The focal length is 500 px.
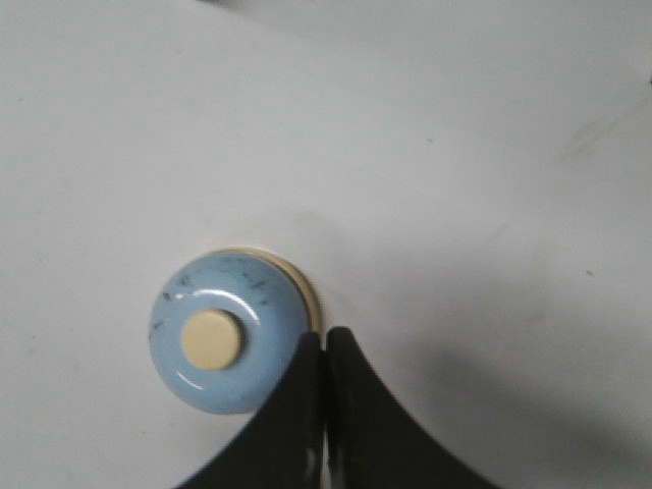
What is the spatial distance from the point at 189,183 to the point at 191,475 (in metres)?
0.120

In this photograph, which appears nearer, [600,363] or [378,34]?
[600,363]

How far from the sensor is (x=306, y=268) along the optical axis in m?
0.209

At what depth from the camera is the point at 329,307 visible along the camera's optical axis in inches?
8.14

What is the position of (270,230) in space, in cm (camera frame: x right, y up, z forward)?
(-2.2, 0.1, 21.2)

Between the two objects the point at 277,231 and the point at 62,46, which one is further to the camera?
the point at 62,46

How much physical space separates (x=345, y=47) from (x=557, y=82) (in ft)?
0.290

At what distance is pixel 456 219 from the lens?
0.673 feet

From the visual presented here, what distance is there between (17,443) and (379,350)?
15.7 cm

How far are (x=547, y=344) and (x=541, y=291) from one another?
0.068 ft

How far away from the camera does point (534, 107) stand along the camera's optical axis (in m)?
0.206

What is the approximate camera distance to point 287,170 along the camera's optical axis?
0.214m

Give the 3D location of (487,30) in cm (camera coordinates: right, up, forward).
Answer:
(6.9, 8.5, 21.1)

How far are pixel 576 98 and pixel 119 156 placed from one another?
194 mm

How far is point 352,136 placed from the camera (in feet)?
0.696

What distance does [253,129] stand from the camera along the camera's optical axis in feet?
0.711

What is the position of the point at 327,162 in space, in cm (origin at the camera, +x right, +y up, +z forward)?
(0.2, 3.0, 21.2)

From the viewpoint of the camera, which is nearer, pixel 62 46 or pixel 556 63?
pixel 556 63

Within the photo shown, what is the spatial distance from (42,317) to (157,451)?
76 mm

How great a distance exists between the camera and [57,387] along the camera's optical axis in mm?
214

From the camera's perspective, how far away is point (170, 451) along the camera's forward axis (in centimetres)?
20.7
